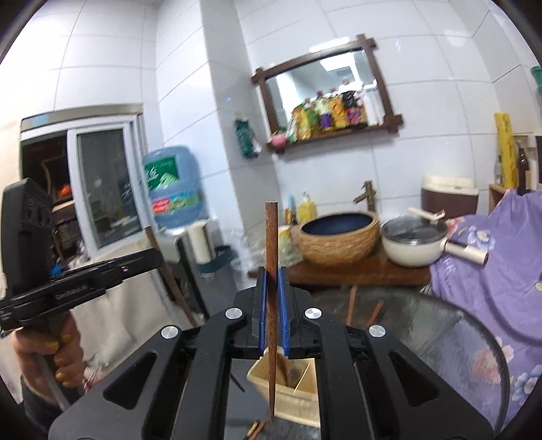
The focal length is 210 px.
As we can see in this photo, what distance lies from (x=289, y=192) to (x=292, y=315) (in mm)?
1196

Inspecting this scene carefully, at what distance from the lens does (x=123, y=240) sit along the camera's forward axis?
0.933 meters

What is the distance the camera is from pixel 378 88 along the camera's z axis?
2.596 ft

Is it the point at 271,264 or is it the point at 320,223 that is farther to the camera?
the point at 320,223

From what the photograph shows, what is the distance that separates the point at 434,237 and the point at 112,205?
1485mm

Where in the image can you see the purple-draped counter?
[493,259]

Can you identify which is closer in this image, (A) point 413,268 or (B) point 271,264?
(B) point 271,264

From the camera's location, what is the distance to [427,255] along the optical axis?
1.820ft

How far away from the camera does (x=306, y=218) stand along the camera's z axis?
115.5 cm

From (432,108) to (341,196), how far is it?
728 millimetres

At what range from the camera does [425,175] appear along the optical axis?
73.2 centimetres

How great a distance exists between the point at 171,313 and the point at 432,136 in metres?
1.757

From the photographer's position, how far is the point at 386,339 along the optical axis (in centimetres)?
6.1

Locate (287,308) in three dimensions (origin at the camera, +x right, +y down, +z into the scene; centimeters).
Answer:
(0.7, 4.0, 8.6)

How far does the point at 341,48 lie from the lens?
2.577 ft

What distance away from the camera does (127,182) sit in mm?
988

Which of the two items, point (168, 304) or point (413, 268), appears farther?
point (168, 304)

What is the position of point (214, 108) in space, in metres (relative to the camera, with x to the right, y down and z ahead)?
(-0.266, -0.521, 0.866)
